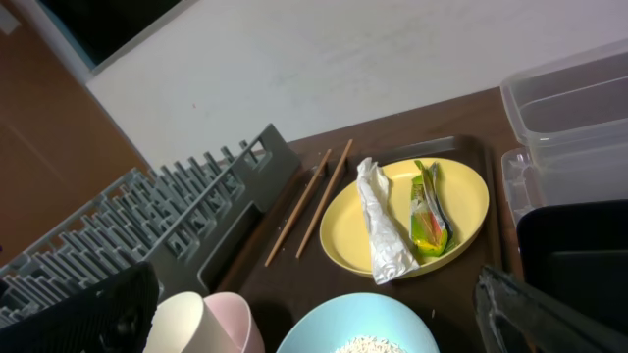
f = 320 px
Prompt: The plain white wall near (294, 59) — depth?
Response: About 63.5 cm.

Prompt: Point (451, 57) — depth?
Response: About 52.1 cm.

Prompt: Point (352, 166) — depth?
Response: About 51.0 cm.

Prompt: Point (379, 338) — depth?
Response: About 24.2 cm.

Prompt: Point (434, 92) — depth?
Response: About 56.5 cm.

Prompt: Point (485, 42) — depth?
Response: About 49.1 cm.

